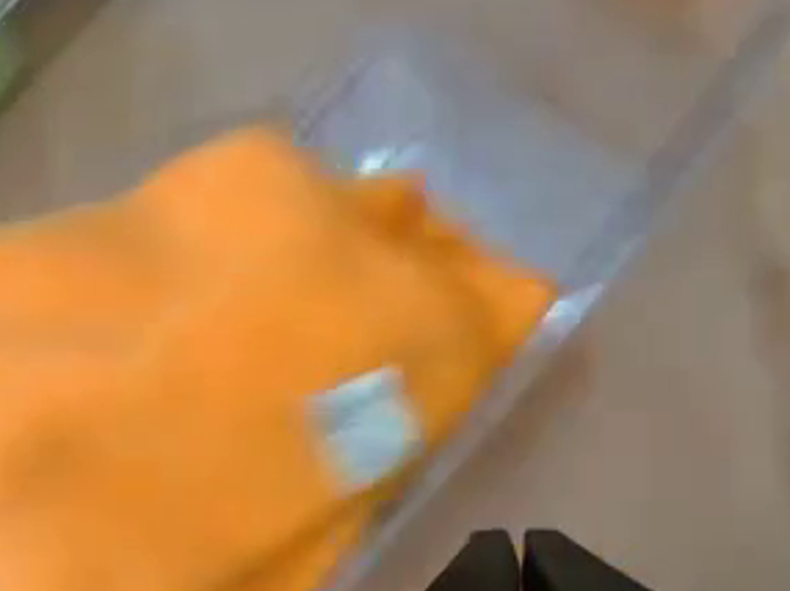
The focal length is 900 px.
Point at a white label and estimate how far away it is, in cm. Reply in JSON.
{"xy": [360, 412], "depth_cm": 22.5}
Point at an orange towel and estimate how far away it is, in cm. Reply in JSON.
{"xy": [103, 363], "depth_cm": 20.8}
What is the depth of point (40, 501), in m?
0.195
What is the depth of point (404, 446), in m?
0.231
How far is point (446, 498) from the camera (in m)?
0.283
